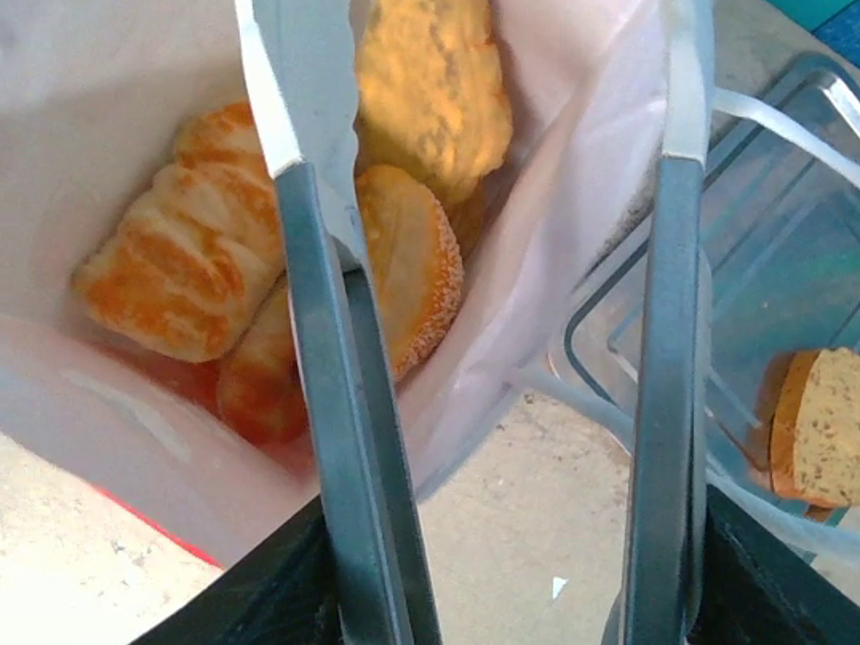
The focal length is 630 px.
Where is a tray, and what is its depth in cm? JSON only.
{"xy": [816, 269], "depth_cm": 48.2}
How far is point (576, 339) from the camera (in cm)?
41.6
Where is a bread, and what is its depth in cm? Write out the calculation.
Location: (833, 451)
Edge pixels: (831, 507), (836, 350)
Span in the image = sqrt((836 - 831)^2 + (507 - 350)^2) = 157 px
Real span ≈ 10.9 cm
Depth = focal length * real span / span in the image = 630 * 10.9 / 157 = 43.7 cm
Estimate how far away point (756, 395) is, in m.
0.454
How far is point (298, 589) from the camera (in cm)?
7.1
